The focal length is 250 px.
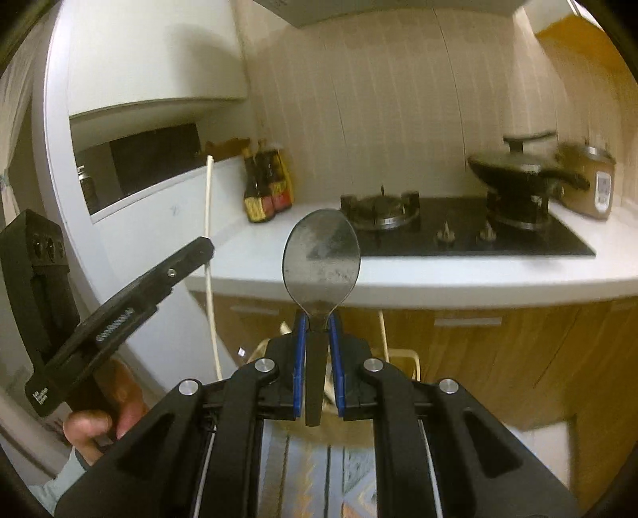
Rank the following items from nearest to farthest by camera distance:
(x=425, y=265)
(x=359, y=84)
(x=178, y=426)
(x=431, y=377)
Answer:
1. (x=178, y=426)
2. (x=425, y=265)
3. (x=431, y=377)
4. (x=359, y=84)

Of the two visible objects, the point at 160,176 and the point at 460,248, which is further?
the point at 160,176

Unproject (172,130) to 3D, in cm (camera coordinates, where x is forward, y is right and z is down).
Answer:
(84.6, -65.6, -58.1)

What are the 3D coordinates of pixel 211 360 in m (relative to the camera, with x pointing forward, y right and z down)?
(0.694, -0.345, 0.324)

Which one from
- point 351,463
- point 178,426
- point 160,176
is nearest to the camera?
point 178,426

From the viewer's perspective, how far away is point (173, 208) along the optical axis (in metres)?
0.58

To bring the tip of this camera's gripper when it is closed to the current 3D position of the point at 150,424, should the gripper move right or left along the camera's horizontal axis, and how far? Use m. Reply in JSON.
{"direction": "left", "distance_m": 0.048}

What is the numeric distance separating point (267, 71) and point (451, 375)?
48.01 inches

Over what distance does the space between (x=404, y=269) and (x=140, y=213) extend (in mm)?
609

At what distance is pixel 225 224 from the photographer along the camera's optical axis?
0.78m

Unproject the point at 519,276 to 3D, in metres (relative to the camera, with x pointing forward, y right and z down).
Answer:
(0.325, 0.355, 0.030)

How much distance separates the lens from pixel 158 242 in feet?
1.76

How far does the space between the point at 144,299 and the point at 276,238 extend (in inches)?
23.76

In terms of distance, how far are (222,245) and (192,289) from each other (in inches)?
7.11

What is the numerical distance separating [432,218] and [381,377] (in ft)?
1.99

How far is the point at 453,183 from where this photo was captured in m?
0.79

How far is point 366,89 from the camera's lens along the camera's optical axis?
0.72m

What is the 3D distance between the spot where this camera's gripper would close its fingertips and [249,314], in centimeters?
50.4

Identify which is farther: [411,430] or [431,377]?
[431,377]

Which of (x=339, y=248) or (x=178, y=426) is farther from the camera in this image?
(x=339, y=248)

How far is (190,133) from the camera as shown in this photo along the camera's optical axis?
0.95 m

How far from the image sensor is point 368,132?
2.640 feet

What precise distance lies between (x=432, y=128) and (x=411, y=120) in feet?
0.26

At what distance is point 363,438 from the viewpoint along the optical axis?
0.23 meters

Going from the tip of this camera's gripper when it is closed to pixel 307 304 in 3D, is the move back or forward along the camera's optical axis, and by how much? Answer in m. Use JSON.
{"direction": "back", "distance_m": 0.022}

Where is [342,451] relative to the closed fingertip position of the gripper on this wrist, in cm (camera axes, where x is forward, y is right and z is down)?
(13.2, 3.2, 22.8)

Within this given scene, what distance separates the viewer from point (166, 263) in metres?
0.13
